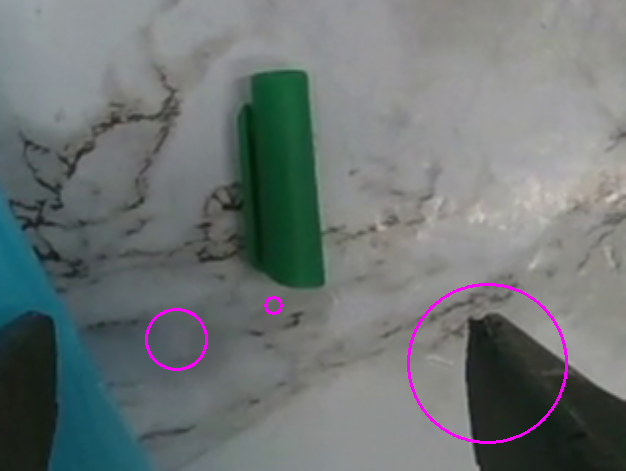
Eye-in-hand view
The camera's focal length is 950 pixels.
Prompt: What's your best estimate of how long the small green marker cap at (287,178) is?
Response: 4.1 cm

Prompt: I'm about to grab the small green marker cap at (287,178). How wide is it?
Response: 1.5 cm

